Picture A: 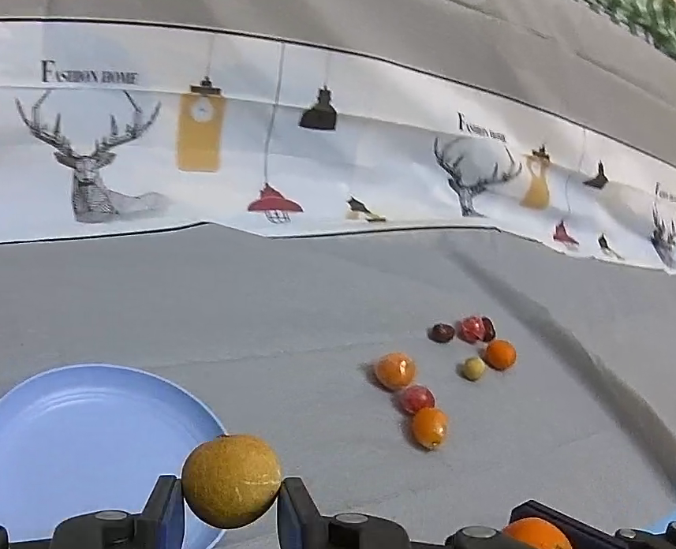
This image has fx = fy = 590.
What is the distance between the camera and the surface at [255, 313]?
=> Looks like 60.2 centimetres.
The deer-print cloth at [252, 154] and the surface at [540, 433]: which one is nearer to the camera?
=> The surface at [540, 433] is closer to the camera.
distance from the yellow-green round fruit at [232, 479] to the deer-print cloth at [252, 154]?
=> I'd say 70.4 centimetres.
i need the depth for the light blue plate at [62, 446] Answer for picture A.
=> The light blue plate at [62, 446] sits about 38.5 centimetres away.
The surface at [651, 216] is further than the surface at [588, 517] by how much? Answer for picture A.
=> Looks like 64.7 centimetres.
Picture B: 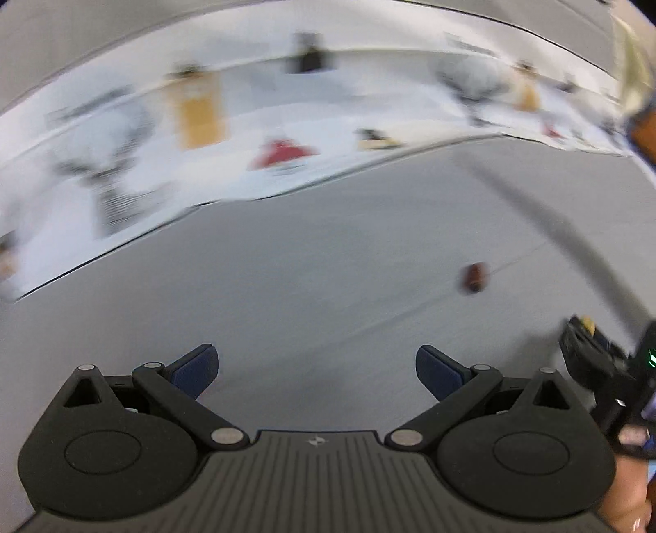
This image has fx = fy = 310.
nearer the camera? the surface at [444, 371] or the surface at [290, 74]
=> The closer one is the surface at [444, 371].
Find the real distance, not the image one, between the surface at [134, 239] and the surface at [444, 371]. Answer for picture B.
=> roughly 34.5 centimetres
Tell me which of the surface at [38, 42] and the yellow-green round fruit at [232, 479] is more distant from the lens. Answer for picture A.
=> The surface at [38, 42] is the farther one.
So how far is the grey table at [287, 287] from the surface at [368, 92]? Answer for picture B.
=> I get 31.7 centimetres.
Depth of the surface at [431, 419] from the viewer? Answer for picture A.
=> Estimated at 52.8 centimetres.
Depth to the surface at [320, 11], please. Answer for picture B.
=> I'd say 28.7 centimetres.
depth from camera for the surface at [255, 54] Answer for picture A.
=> It's roughly 73.2 centimetres from the lens.
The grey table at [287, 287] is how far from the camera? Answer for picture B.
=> That's 27.5 centimetres.
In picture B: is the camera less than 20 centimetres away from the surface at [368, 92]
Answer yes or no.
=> no
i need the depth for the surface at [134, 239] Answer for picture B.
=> The depth is 31.1 centimetres.
